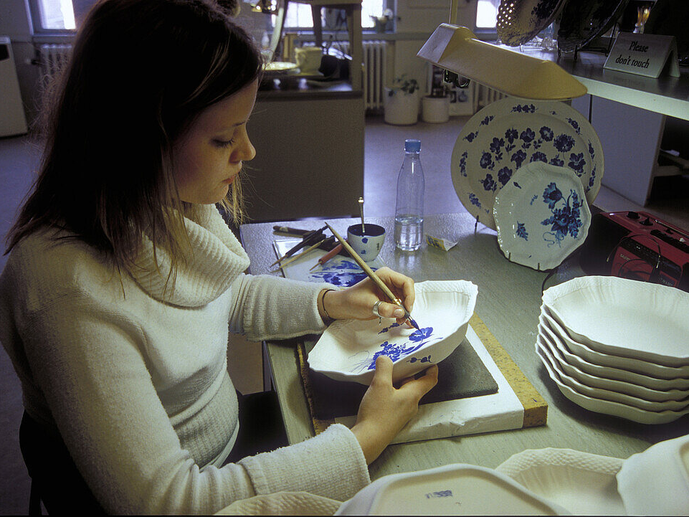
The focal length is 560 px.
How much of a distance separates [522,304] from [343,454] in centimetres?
57

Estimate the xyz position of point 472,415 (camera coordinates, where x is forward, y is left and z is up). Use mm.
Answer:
(763, -174, -212)

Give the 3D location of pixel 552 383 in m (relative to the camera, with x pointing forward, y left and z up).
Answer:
(0.87, -0.32, -0.19)

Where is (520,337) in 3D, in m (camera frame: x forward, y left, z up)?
(0.99, -0.31, -0.14)

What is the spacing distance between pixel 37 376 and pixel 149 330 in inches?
5.2

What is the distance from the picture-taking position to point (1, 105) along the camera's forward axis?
503 centimetres

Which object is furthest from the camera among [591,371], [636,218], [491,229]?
[491,229]

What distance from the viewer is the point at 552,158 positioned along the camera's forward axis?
1.28 meters

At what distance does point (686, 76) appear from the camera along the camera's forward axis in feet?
2.95

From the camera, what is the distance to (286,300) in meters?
1.02

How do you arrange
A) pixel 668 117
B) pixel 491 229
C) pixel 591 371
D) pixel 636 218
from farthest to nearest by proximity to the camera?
pixel 668 117 > pixel 491 229 > pixel 636 218 > pixel 591 371

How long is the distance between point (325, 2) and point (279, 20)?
373 mm

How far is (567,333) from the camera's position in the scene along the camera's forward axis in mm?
805

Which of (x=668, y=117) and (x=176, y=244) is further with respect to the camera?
(x=668, y=117)

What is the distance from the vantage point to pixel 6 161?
452 centimetres

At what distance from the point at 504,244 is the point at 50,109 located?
0.95 metres

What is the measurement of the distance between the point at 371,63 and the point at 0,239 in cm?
417

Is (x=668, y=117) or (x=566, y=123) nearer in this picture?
(x=566, y=123)

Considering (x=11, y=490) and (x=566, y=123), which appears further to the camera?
(x=11, y=490)

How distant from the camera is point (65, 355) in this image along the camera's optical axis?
62 centimetres

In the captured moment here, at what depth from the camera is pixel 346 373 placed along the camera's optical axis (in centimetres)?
79

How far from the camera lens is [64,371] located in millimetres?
617

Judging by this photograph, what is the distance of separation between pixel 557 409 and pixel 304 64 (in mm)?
2449
